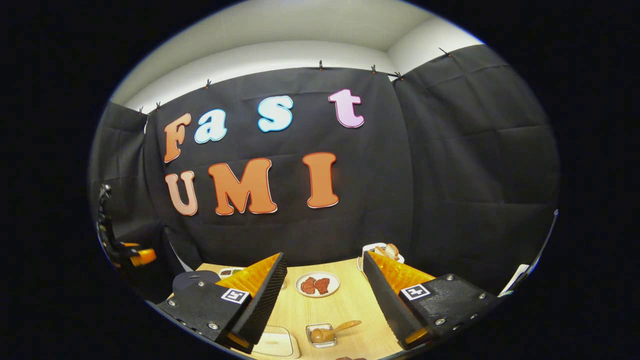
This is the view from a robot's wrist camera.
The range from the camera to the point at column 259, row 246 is 0.79 m.
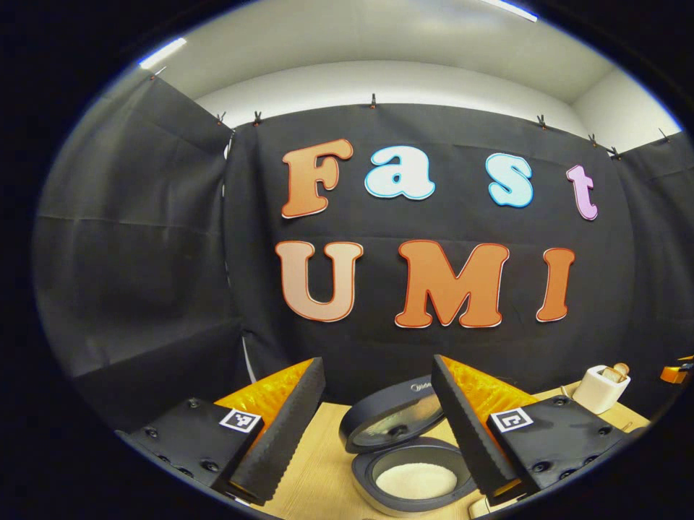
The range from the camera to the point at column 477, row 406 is 0.07 m.
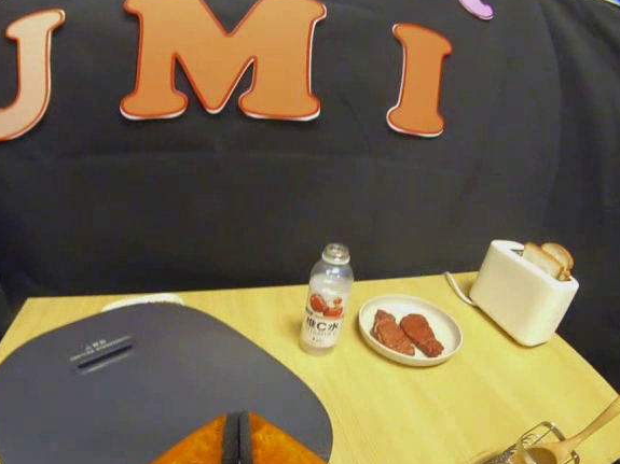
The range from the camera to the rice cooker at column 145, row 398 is 0.16 m.
